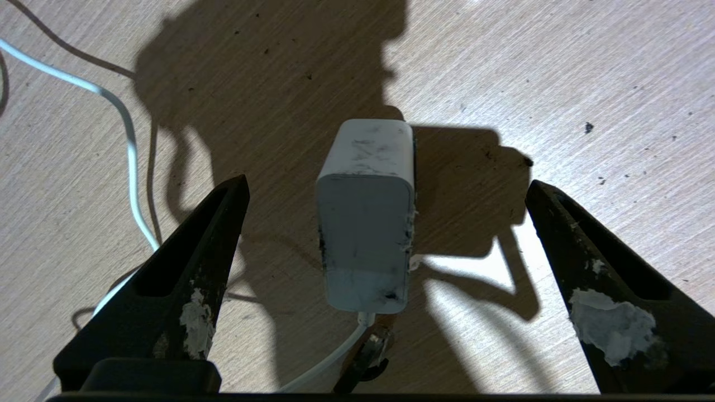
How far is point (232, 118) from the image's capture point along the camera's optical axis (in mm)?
154

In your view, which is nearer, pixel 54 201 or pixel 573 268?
pixel 573 268

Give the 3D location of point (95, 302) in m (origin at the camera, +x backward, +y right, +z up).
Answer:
(-0.188, -0.137, -0.052)

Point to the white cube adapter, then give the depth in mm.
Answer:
(366, 223), 100 mm

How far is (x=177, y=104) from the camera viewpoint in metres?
0.155

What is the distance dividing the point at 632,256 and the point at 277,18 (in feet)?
0.459

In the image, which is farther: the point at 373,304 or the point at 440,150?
the point at 440,150

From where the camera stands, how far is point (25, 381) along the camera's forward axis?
0.209m

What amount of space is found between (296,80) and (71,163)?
0.381ft

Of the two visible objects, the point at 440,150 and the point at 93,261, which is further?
the point at 93,261

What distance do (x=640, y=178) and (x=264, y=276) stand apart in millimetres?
163

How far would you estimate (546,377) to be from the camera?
166 millimetres

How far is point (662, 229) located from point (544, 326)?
6.1cm

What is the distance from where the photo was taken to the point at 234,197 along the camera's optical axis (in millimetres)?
108

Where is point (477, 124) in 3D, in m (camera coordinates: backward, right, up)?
(-0.143, 0.047, 0.031)

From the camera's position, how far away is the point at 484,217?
0.152 m

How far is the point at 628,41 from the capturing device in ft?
0.426

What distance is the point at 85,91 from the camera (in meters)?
0.160
